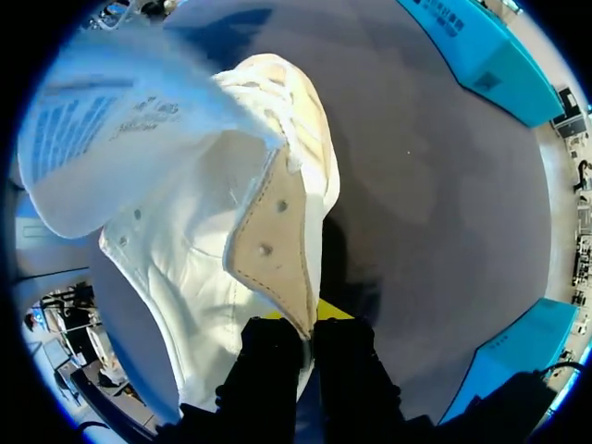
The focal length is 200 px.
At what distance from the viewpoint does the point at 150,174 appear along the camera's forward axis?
14.9 centimetres

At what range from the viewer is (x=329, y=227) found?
0.556 ft

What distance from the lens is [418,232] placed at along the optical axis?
16.9 cm

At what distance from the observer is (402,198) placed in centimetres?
16.9

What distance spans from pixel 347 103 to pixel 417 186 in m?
0.11

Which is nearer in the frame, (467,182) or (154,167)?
(154,167)

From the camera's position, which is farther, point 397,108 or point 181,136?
point 397,108

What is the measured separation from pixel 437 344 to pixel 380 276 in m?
0.14

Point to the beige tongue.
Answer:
[274,230]

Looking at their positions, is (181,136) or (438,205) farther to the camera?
(438,205)

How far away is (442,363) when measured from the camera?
0.552 feet

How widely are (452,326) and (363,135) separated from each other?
246 millimetres

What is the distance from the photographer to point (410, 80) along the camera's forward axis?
6.70 inches

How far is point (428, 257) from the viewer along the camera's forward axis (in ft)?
0.56

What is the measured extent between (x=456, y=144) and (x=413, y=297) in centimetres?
18.6

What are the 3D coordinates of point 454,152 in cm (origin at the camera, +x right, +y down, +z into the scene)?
(17.2, -8.9, 17.0)

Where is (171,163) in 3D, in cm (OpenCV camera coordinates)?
(-13.8, -6.5, 15.2)

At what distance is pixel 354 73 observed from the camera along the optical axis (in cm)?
17.0
